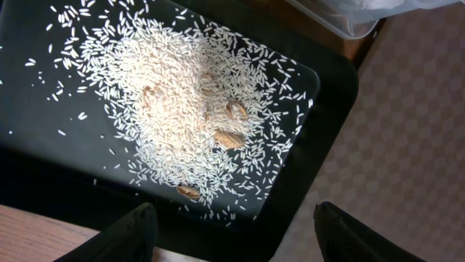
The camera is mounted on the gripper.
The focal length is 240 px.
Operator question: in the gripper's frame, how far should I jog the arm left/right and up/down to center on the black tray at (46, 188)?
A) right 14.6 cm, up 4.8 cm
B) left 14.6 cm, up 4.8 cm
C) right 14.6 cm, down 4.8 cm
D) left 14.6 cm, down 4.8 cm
D
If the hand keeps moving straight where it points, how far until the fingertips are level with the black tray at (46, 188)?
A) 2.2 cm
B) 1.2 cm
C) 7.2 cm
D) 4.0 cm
C
